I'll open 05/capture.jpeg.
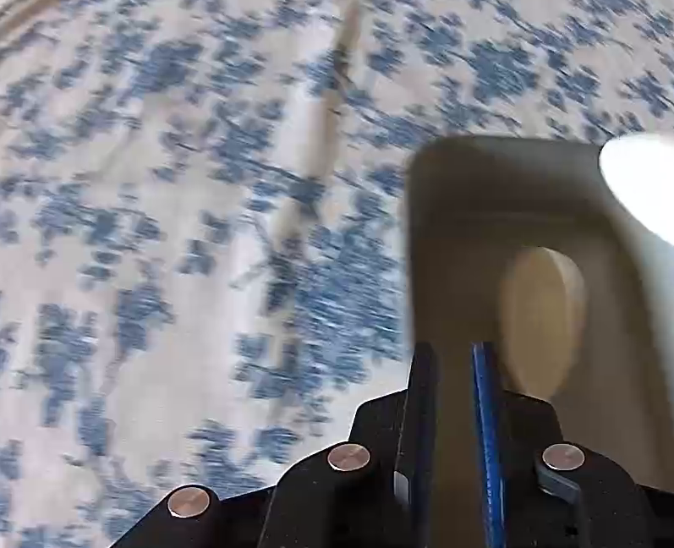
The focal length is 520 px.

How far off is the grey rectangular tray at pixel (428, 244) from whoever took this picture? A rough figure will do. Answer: 24 cm
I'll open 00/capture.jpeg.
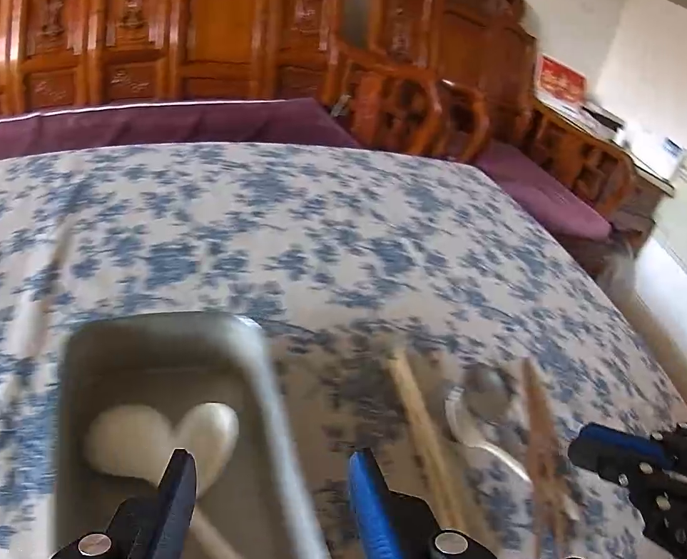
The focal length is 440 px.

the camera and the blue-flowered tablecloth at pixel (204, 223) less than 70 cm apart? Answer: yes
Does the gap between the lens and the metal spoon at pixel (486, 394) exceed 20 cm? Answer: yes
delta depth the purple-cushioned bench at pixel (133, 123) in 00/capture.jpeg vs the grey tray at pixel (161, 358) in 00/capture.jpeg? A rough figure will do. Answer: 62 cm
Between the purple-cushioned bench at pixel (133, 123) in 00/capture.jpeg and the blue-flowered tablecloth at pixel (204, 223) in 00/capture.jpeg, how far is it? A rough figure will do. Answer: 64 cm
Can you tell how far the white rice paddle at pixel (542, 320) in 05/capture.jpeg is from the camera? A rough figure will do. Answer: 22 cm
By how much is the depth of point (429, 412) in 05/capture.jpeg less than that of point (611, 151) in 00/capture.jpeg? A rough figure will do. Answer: 111 cm
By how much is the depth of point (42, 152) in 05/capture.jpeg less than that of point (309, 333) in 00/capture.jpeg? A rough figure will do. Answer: 6 cm
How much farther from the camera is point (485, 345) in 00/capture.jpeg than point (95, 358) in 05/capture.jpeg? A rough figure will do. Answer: 18 cm
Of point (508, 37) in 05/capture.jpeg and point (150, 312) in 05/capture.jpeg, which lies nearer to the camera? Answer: point (150, 312) in 05/capture.jpeg
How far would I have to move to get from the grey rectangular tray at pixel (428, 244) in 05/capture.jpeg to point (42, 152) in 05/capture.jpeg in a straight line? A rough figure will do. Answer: 24 cm
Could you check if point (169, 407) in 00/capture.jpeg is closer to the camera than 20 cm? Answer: no
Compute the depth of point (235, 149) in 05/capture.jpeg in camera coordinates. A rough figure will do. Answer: 28 cm
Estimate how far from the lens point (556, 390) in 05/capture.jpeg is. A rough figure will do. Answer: 20 cm
